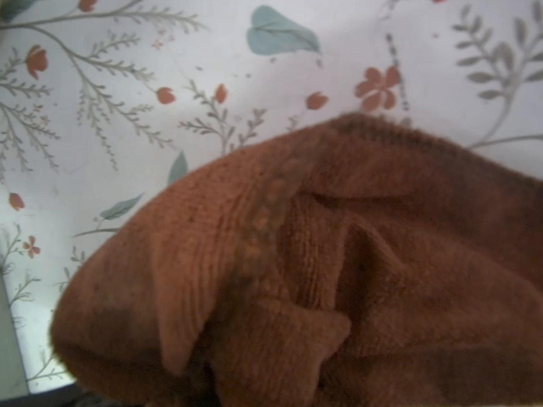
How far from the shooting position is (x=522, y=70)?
0.302ft

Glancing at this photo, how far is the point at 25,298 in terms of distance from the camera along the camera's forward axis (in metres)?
0.136

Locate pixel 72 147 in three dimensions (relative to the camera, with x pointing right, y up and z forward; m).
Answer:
(-0.107, 0.028, 0.123)

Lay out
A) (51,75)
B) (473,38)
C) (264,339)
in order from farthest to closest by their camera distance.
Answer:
(51,75) > (473,38) > (264,339)

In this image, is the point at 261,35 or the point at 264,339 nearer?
the point at 264,339

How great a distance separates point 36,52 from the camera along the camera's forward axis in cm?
12.2

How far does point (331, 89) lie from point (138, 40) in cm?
9.4

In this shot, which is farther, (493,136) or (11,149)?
(11,149)

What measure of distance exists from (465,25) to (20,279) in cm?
24.8

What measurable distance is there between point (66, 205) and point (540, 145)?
211 millimetres

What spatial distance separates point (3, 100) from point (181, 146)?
116 mm

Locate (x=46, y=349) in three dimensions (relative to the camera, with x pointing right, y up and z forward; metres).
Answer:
(-0.136, -0.082, 0.136)

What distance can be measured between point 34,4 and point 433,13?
19.1 centimetres

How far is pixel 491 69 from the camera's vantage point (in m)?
0.093

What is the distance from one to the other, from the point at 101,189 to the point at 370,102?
134 millimetres

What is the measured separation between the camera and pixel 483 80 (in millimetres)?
94

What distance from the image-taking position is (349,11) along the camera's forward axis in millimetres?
98

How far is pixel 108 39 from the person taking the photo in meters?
0.115

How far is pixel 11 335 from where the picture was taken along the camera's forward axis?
5.40 inches

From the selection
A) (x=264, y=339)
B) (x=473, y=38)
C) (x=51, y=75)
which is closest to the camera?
(x=264, y=339)

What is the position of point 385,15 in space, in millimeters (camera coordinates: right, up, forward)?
(43, 67, 97)

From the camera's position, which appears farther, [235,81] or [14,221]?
[14,221]

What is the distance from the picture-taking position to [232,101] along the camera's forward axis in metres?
0.108
